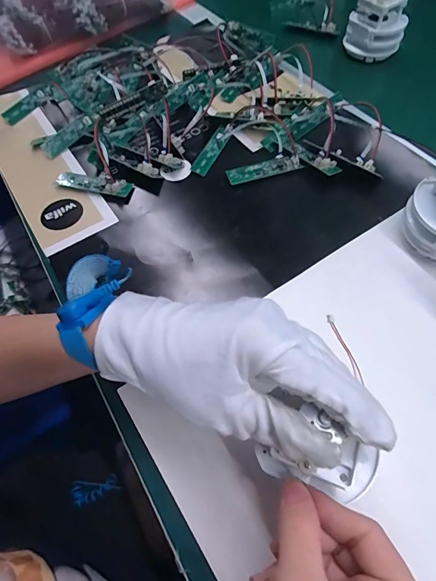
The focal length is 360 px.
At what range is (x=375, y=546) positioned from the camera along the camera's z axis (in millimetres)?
159

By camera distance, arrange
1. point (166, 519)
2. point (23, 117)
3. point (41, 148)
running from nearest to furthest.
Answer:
1. point (166, 519)
2. point (41, 148)
3. point (23, 117)

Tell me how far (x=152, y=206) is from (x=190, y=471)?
0.245m

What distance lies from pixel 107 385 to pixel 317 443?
16.1 cm

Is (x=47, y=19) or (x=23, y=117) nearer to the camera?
(x=23, y=117)

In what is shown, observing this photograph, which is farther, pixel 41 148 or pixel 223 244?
pixel 41 148

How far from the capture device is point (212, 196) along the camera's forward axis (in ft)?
1.207

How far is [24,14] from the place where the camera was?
0.499 m

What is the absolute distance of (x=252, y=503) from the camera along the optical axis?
227 mm

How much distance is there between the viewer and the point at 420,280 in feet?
0.995

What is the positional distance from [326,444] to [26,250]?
0.760 m

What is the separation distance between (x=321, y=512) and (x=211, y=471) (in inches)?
3.29

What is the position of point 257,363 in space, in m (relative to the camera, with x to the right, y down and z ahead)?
(0.018, 0.033, 0.162)

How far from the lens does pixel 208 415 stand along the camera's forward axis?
0.558 ft

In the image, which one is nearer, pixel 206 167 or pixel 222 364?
pixel 222 364

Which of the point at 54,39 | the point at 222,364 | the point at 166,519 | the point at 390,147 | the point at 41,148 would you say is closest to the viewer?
the point at 222,364

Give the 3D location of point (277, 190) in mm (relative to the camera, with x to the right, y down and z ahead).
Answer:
(60, -102, 369)

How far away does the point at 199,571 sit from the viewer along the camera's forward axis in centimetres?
21.0

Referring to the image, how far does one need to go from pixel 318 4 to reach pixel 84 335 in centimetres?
66.8

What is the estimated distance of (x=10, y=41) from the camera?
496 mm

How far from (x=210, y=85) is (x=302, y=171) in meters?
0.187

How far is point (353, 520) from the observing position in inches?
6.68

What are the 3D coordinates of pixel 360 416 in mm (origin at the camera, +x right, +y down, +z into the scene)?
(62, 54, 156)
